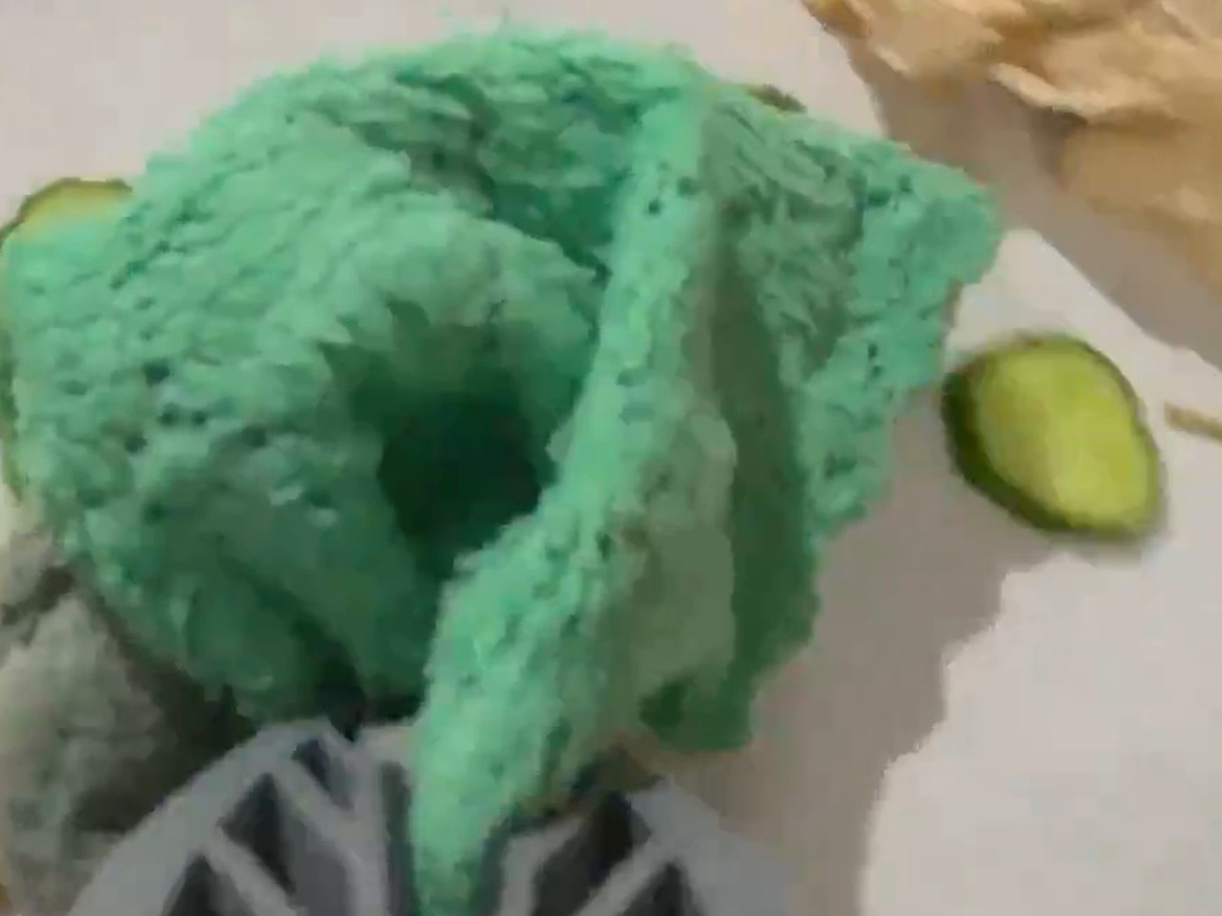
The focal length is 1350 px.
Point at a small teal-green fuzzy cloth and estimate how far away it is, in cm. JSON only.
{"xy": [480, 377], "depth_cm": 10.3}
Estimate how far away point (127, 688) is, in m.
0.104
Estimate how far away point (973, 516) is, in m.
0.156
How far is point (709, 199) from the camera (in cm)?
11.4
